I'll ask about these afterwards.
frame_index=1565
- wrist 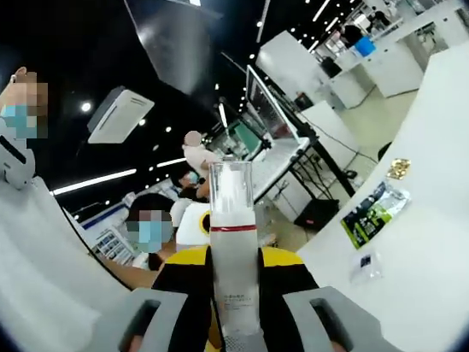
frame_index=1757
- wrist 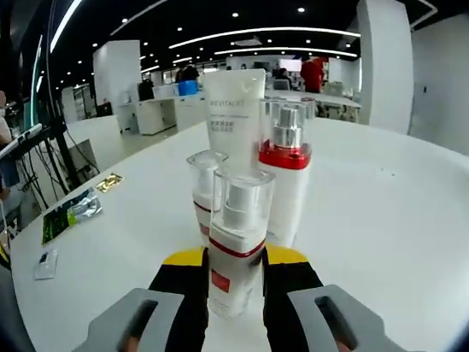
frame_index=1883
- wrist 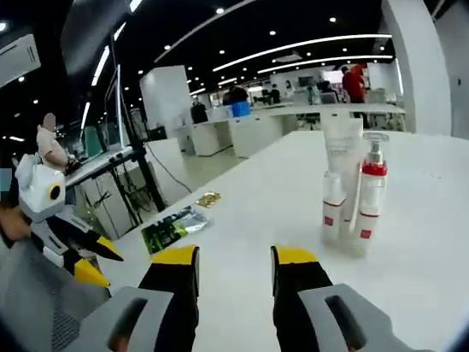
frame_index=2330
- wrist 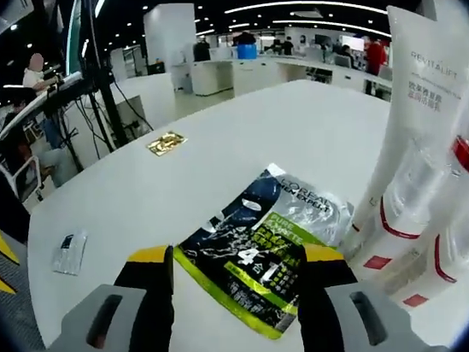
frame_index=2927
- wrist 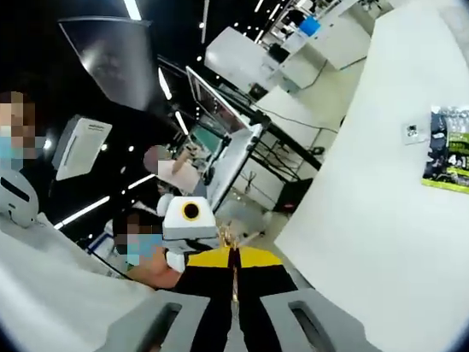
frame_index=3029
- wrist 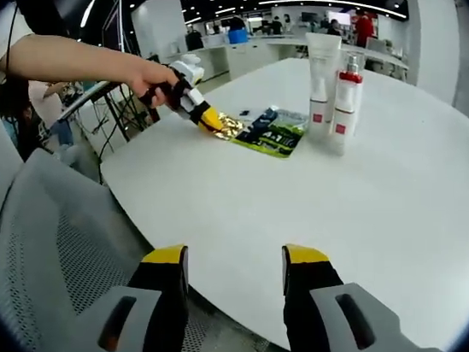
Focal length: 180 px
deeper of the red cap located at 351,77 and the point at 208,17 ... point at 208,17
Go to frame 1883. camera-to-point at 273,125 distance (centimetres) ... 264.2
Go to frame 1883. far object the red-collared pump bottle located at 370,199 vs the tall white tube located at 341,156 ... tall white tube
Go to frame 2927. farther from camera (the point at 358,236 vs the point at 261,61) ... point at 261,61
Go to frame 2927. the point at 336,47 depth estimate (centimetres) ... 180.8
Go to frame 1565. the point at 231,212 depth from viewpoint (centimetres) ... 10.5
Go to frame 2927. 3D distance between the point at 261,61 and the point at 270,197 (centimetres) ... 358.2
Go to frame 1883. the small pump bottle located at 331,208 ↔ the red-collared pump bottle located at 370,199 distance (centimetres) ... 5.9
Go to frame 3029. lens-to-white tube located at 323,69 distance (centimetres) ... 21.9
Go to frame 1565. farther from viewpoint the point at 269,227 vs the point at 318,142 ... point at 269,227
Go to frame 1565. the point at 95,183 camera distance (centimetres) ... 326.6
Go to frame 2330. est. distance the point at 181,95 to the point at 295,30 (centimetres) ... 395.4
